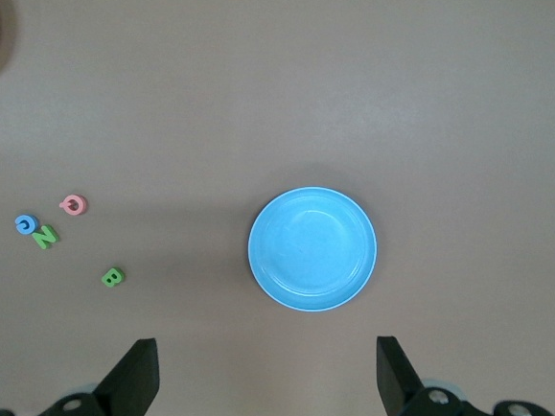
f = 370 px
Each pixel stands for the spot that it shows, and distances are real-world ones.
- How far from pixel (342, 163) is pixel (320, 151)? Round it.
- approx 4 cm
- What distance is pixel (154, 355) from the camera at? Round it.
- Roughly 16 cm.
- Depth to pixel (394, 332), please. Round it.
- About 60 cm.
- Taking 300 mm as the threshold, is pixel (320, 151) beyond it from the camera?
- Yes.
